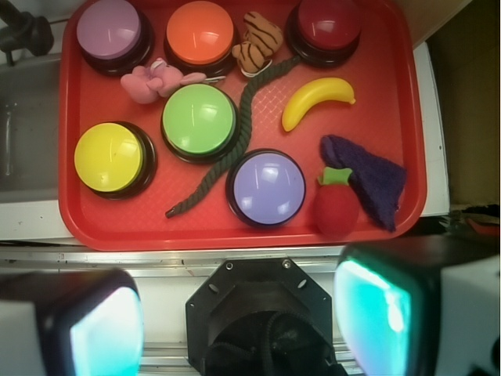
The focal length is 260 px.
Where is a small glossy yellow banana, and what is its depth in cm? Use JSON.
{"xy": [318, 90], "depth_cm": 26.8}
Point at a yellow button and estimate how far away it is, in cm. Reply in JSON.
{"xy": [108, 153], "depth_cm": 25.5}
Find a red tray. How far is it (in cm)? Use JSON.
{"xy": [383, 121], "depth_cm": 29.1}
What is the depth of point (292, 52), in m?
0.292
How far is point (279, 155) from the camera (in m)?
0.260
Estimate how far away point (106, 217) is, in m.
0.280
